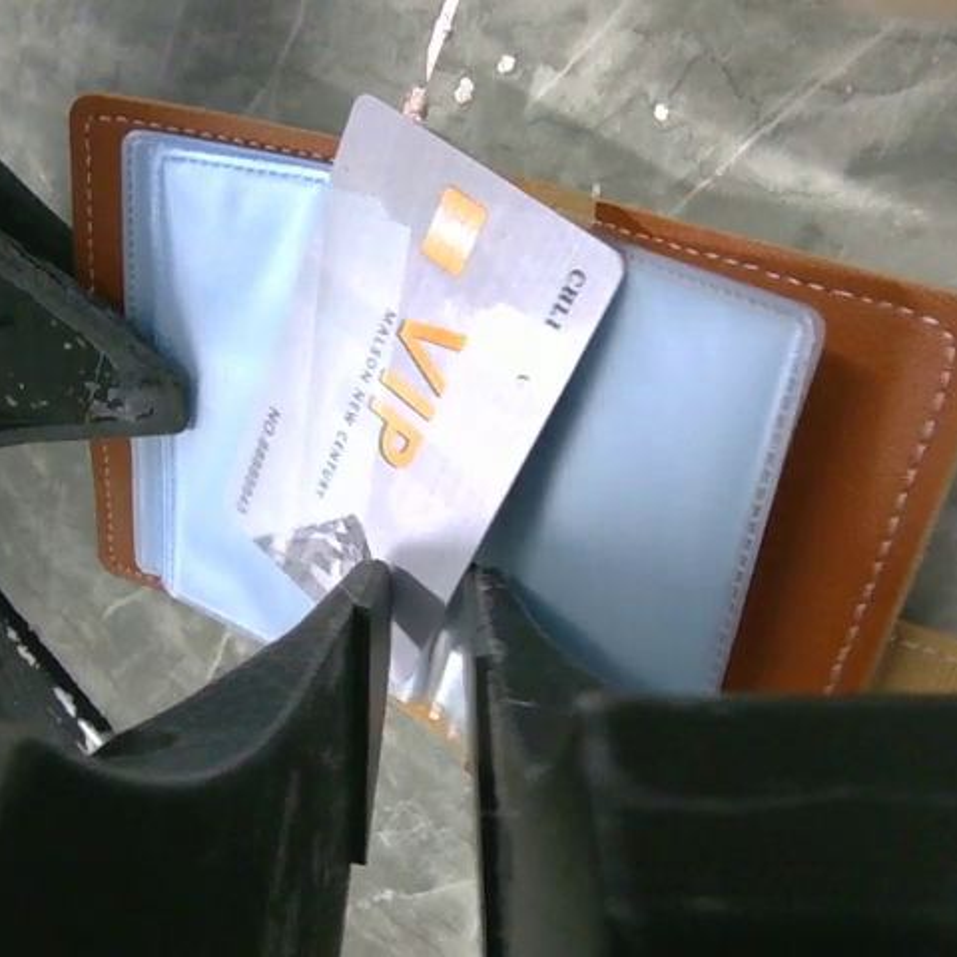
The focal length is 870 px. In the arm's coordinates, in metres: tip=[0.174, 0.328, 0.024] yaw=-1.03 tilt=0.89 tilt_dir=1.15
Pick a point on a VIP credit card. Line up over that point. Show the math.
VIP credit card: pixel (437, 379)
Spot straight below the gripper: (427, 582)
Offset right in the picture ≈ 0.009 m
Offset up in the picture ≈ 0.037 m
Picture right, in the arm's axes = (cos(yaw), sin(yaw)) = (cos(-1.03), sin(-1.03)) = (0.515, -0.857)
Picture up, in the arm's axes = (-sin(yaw), cos(yaw)) = (0.857, 0.515)
Move = offset right · picture right + offset up · picture up = 0.009 · (0.515, -0.857) + 0.037 · (0.857, 0.515) = (0.036, 0.011) m
Goal = tip + move = (0.174, 0.328) + (0.036, 0.011) = (0.210, 0.339) m
Distance to move = √(0.036² + 0.011²) = 0.038 m
Lined up before the move (within 0.02 m)? 0.038 ≥ 0.02, so no
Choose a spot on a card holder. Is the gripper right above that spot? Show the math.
Card holder: pixel (876, 479)
Spot straight below the gripper: (427, 582)
Offset right in the picture ≈ 0.070 m
Offset up in the picture ≈ 0.027 m
Picture right, in the arm's axes = (cos(yaw), sin(yaw)) = (cos(-1.03), sin(-1.03)) = (0.515, -0.857)
Picture up, in the arm's axes = (-sin(yaw), cos(yaw)) = (0.857, 0.515)
Move = offset right · picture right + offset up · picture up = 0.070 · (0.515, -0.857) + 0.027 · (0.857, 0.515) = (0.059, -0.046) m
Goal = tip + move = (0.174, 0.328) + (0.059, -0.046) = (0.233, 0.282) m
Distance to move = √(0.059² + (-0.046)²) = 0.075 m
Lined up (within 0.02 m)? 0.075 ≥ 0.02, so no
